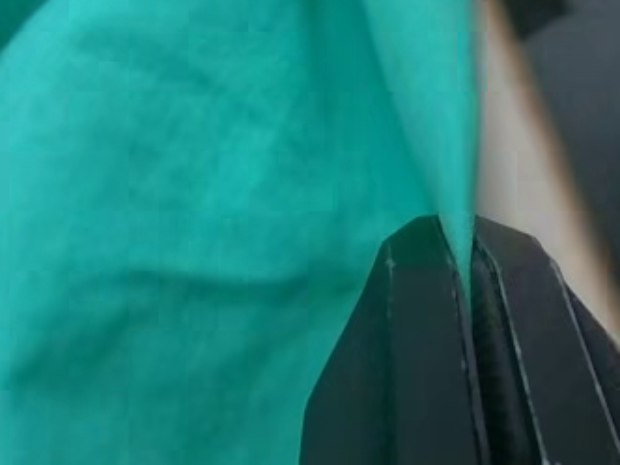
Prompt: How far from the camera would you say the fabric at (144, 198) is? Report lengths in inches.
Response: 3.5 in

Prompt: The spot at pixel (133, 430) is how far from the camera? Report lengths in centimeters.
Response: 8.2 cm

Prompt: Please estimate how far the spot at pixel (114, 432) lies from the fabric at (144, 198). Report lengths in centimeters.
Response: 2.6 cm

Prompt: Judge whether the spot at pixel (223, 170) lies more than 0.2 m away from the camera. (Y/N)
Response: N

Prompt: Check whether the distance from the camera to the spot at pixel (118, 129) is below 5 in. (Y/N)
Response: Y

